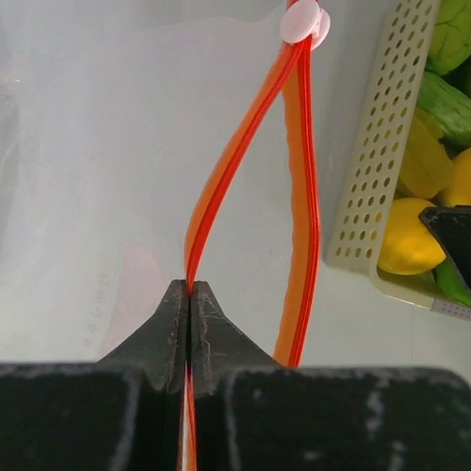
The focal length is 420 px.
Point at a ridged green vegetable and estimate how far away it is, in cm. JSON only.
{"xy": [466, 123], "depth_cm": 38.9}
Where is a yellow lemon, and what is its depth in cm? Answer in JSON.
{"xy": [411, 255], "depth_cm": 35.5}
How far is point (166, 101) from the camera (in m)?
0.36
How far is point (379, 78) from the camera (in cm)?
39.3
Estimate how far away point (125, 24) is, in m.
0.35
